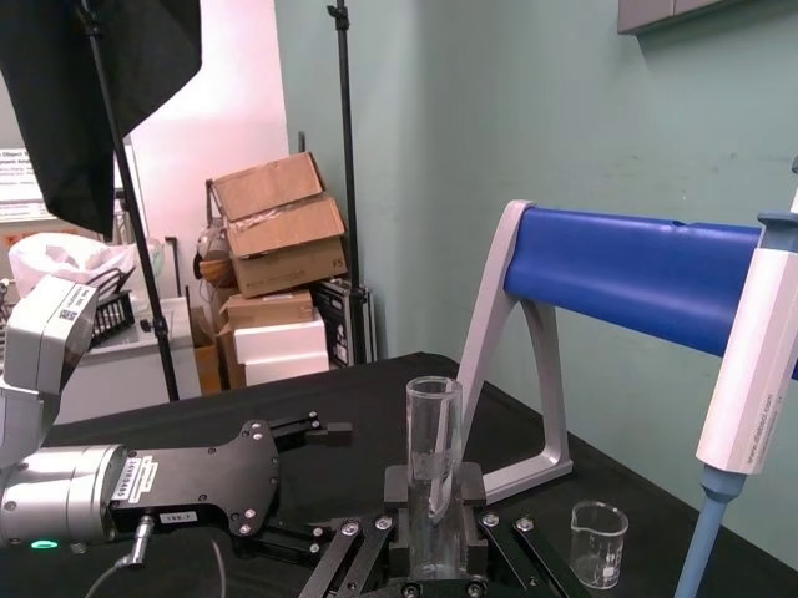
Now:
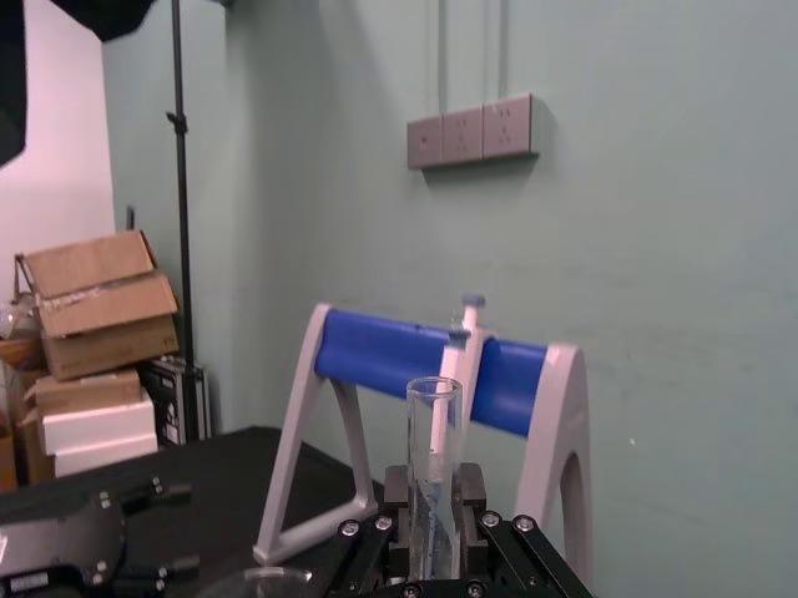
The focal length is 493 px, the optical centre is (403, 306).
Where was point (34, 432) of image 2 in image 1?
[229, 343]
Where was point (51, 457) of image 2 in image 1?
[242, 366]
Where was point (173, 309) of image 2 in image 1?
[341, 231]
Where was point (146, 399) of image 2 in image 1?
[318, 318]
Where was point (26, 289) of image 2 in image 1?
[217, 213]
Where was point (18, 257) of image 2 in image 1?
[208, 182]
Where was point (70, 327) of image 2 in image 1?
[252, 247]
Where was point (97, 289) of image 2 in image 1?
[274, 212]
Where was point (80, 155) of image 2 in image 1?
[256, 84]
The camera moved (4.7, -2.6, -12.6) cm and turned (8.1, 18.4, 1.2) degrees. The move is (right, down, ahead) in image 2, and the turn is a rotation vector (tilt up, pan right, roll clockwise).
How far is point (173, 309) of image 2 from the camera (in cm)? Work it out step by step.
Same point in image 1: (341, 231)
Lens distortion: small
With the camera's turn undone = (341, 231) rotated by (-8.1, -18.4, -1.2) degrees = (168, 301)
Parallax in y = 301 - 309 = -8 px, too small to triangulate
Depth ≈ 178.0 cm
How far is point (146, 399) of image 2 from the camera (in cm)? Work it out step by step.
Same point in image 1: (318, 318)
Lens distortion: small
With the camera's turn undone = (318, 318) rotated by (-8.1, -18.4, -1.2) degrees = (137, 399)
Parallax in x = 137 - 146 = -9 px, too small to triangulate
Depth ≈ 169.9 cm
